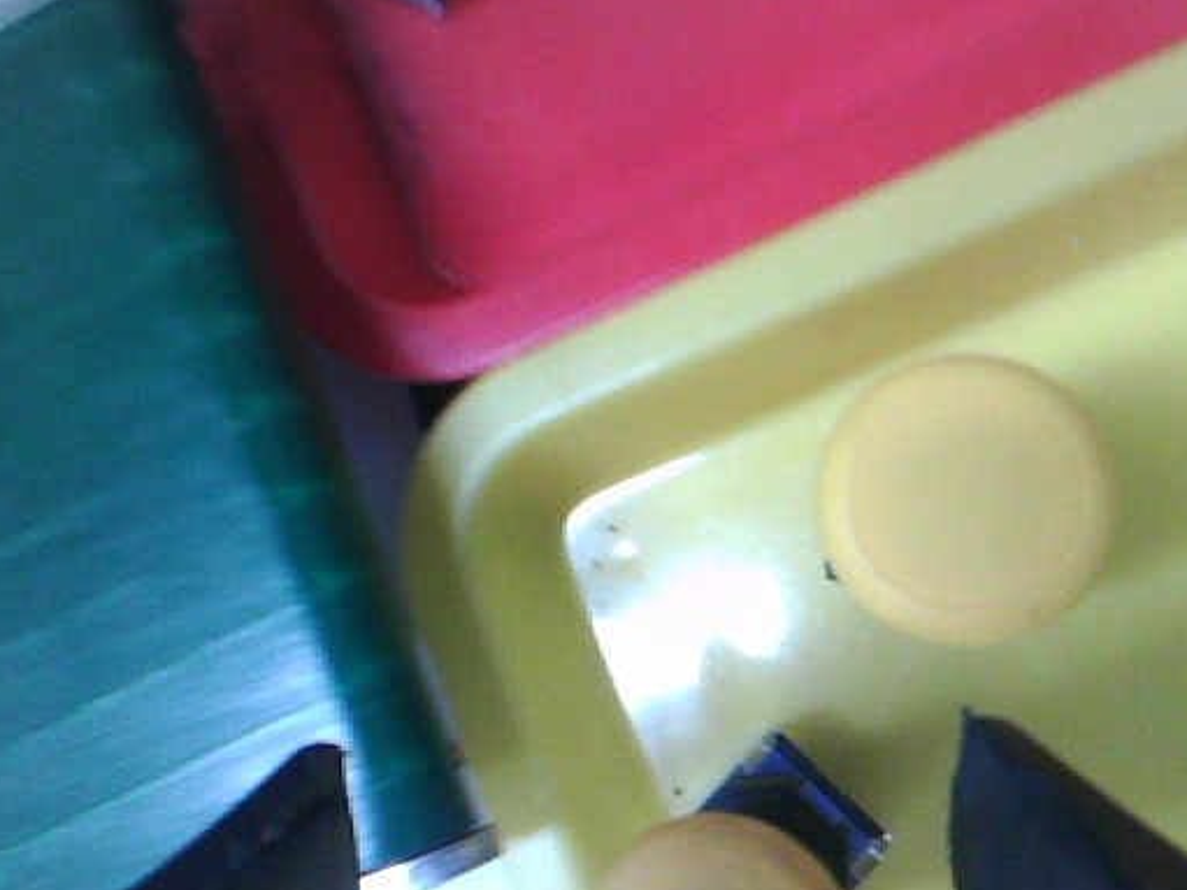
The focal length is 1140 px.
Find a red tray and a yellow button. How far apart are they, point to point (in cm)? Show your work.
Red tray: pixel (472, 175), depth ≈ 25.1 cm
Yellow button: pixel (967, 486), depth ≈ 15.1 cm
Offset across the image ≈ 10.6 cm
Depth offset = 25.1 - 15.1 = 10.0 cm
Total distance = √(offset across the image² + depth offset²) = √(10.6² + 10.0²) = 14.6 cm
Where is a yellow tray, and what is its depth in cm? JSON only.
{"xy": [1169, 242], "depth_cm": 22.0}
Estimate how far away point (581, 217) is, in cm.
24.7
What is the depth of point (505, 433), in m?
0.215
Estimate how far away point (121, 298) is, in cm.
18.5
